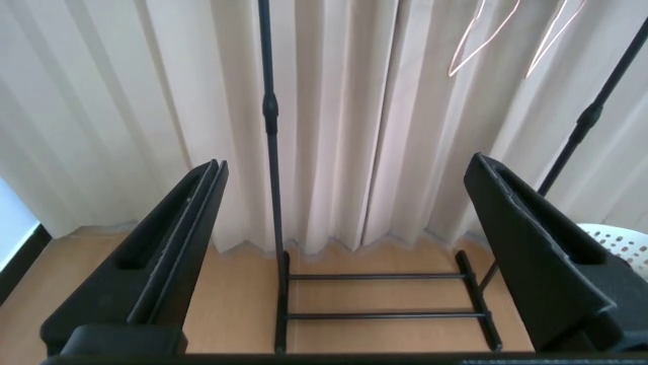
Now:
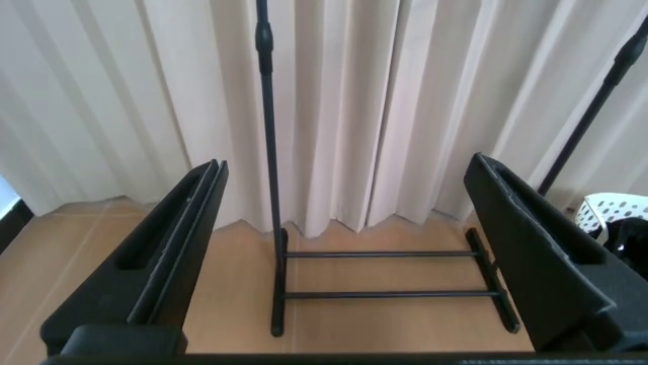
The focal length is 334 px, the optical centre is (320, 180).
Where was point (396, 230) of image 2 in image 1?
[390, 250]
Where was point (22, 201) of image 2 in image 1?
[41, 225]
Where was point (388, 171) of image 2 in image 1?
[382, 201]
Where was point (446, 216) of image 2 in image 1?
[436, 237]
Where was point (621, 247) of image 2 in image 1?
hidden
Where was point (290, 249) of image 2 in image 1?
[291, 269]
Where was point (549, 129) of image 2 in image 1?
[531, 164]
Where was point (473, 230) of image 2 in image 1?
[462, 252]
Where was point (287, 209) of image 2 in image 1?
[288, 233]
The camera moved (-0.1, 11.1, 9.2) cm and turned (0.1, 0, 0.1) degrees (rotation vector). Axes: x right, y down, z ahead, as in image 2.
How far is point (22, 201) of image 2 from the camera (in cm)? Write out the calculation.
Match in image 1: (41, 225)
Lens distortion: small
Corrected for the turn = (41, 225) rotated by (-0.1, 0, -0.1) degrees = (41, 226)
Disparity in y = 226 - 201 = 25 px
Pixels from centre = 226 - 180 = 46 px
Depth = (focal length × move down - pixels from centre × move ahead) / disparity = (334 × 11.1 - 46 × 9.2) / 25 = (3707.4 - 423.2) / 25 = 3284.2 / 25 = 131.4 cm
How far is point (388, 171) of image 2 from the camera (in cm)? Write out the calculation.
Match in image 1: (382, 201)
Lens distortion: small
Corrected for the turn = (382, 201) rotated by (-0.1, 0, -0.1) degrees = (382, 201)
Disparity in y = 201 - 171 = 30 px
Pixels from centre = 201 - 180 = 21 px
Depth = (focal length × move down - pixels from centre × move ahead) / disparity = (334 × 11.1 - 21 × 9.2) / 30 = (3707.4 - 193.2) / 30 = 3514.2 / 30 = 117.1 cm
